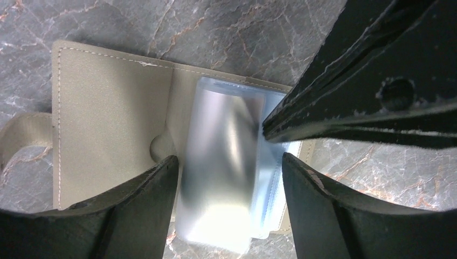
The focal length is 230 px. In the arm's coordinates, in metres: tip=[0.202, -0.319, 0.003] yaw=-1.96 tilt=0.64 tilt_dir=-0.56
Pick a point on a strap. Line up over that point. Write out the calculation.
Strap: pixel (26, 131)
Spot straight below the gripper: (229, 159)
Gap right in the picture: about -0.119 m
Gap up in the picture: about 0.021 m
Picture right, in the arm's axes = (cos(yaw), sin(yaw)) = (cos(-1.96), sin(-1.96)) = (-0.379, -0.925)
Picture up, in the arm's axes = (-sin(yaw), cos(yaw)) = (0.925, -0.379)
Move = gap right * picture right + gap up * picture up = -0.119 * (-0.379, -0.925) + 0.021 * (0.925, -0.379) = (0.065, 0.102) m
Target = tip + move = (0.202, -0.319) + (0.065, 0.102) = (0.267, -0.217) m
Distance to move = sqrt(0.065^2 + 0.102^2) = 0.121 m
Lined up before the move (within 0.02 m)? 0.121 >= 0.02, so no
